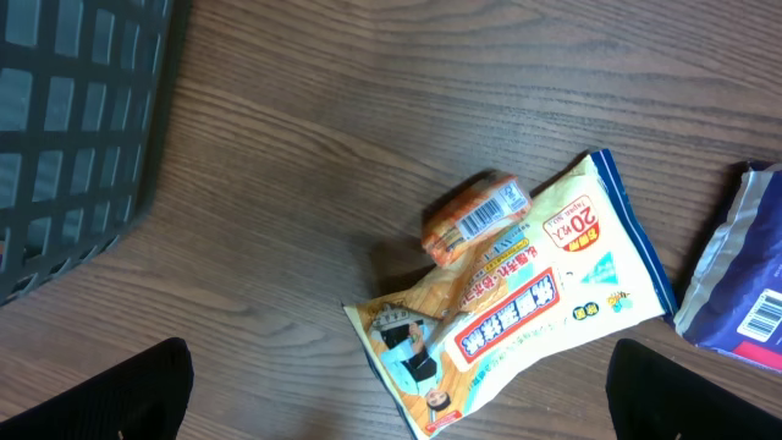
**Question:** fingertips to the packet located at (555, 281), forward component along the gripper's axis only? Use a full sentence.
**Answer:** Along the gripper's pointing direction, the packet located at (555, 281) lies ahead of the fingertips by 6.5 in.

**Question:** lateral offset of the packet located at (555, 281) from the gripper fingers? Use a full sentence.
**Answer:** The horizontal offset in the image from the tool tip to the packet located at (555, 281) is 4.6 in right.

